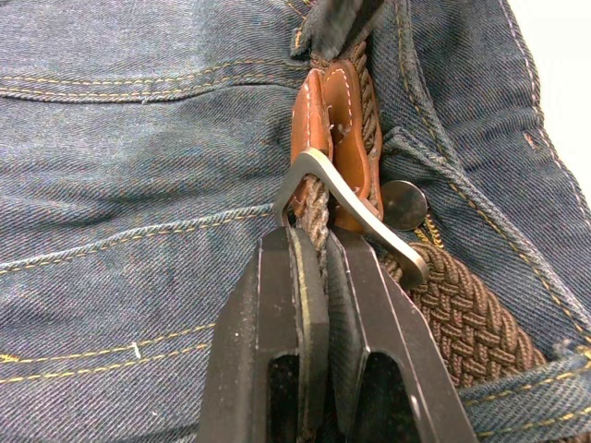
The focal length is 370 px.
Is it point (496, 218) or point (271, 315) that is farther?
point (496, 218)

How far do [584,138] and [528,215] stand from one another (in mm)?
41

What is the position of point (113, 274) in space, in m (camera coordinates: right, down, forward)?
(-0.047, 0.014, 0.095)

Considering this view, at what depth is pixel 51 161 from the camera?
112 millimetres

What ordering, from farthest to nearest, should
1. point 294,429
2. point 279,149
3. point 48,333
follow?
1. point 279,149
2. point 48,333
3. point 294,429

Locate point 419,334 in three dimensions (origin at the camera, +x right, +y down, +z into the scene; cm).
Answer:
(2.1, 1.9, 6.1)

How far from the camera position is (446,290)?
8.2 cm

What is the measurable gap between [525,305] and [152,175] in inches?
4.08

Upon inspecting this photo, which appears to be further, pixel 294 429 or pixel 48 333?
pixel 48 333

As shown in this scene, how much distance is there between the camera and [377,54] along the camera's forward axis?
0.111 meters

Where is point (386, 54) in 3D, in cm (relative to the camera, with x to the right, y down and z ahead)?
(2.8, -5.0, 11.0)

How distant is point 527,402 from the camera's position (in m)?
0.069

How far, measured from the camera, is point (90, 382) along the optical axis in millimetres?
84

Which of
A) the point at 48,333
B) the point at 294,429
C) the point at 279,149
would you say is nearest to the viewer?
the point at 294,429

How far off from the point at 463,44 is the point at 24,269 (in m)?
0.146

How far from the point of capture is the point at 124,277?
94 millimetres

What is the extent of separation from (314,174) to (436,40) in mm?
68

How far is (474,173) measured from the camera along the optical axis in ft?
0.339

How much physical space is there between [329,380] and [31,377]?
0.230 ft

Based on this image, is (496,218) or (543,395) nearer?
(543,395)

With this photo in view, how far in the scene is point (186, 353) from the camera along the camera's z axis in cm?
8.7

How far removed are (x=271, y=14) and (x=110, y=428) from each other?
143mm

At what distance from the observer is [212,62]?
13.1 cm
